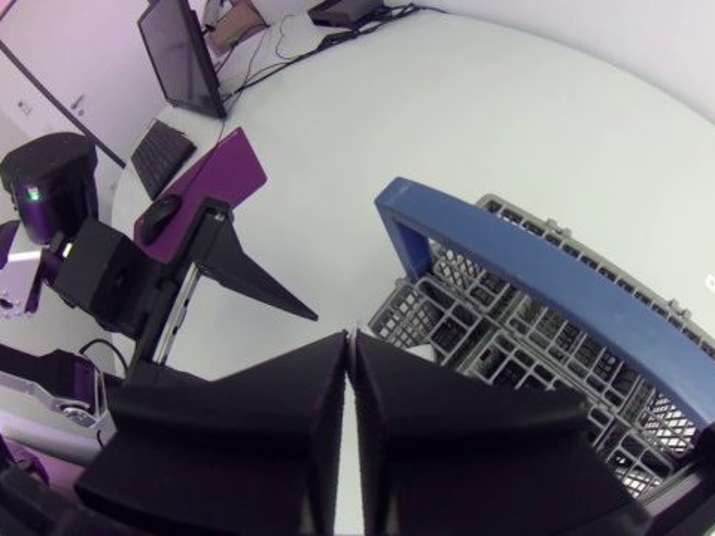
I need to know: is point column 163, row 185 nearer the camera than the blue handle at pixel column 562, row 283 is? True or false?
False.

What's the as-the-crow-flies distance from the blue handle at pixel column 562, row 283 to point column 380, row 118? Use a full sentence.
A string stretched from the blue handle at pixel column 562, row 283 to point column 380, row 118 would measure 46.9 cm.

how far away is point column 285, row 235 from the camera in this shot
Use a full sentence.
Point column 285, row 235 has a depth from the camera of 45.2 cm.

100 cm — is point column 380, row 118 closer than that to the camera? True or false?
True.

